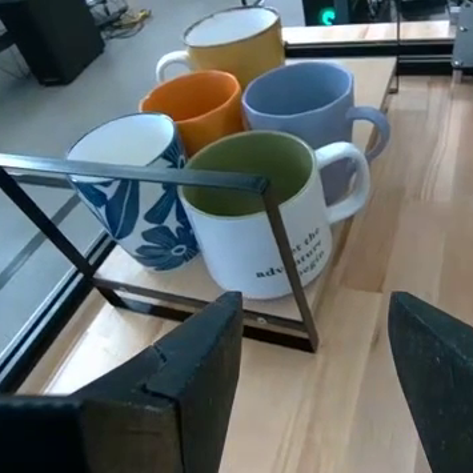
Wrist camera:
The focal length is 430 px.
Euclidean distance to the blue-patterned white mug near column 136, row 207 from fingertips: 0.21 m.
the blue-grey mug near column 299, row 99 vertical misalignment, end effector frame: 0.04 m up.
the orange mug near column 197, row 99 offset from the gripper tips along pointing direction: 0.31 m.
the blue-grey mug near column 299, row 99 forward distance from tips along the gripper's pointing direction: 0.30 m.
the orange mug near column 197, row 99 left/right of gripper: Left.
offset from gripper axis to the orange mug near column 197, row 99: 0.09 m left, 0.04 m up.
